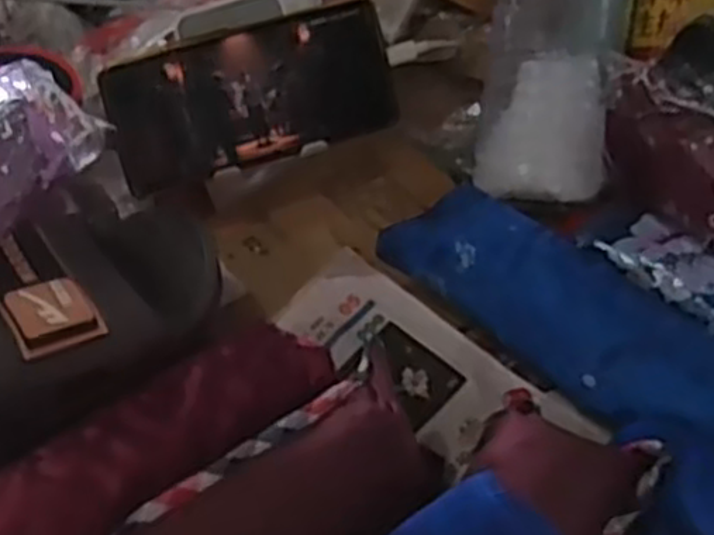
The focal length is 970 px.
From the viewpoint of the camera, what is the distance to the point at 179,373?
0.41 m

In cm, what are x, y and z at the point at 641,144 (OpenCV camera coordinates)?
(13.4, -5.9, 48.7)

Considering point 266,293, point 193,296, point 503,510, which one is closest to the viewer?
point 503,510

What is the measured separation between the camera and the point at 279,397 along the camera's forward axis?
40.7 cm

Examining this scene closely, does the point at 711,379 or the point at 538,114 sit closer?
the point at 711,379

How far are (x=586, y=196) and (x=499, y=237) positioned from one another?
8.8cm

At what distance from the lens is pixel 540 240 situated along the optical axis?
46.6cm

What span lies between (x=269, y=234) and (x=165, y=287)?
0.10 m

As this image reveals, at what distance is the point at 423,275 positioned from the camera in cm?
49.5

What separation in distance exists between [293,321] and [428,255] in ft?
0.25

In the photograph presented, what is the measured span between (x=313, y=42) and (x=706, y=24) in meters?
0.20

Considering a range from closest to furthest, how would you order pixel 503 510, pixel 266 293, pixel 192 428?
1. pixel 503 510
2. pixel 192 428
3. pixel 266 293

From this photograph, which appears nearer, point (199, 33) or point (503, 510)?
point (503, 510)

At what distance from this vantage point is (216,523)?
38.2 centimetres

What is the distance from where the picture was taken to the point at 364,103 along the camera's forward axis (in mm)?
554

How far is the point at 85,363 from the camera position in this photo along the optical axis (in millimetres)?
409

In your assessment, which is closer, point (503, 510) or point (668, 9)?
point (503, 510)

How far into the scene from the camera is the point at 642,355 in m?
0.43

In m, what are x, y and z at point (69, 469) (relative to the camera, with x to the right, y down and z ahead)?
(-0.117, 0.083, 0.384)

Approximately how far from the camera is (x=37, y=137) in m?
0.40

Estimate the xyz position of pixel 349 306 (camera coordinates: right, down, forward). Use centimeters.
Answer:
(-0.5, 2.0, 49.9)

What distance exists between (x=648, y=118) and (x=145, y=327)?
25.7 cm

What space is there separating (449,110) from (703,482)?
281 millimetres
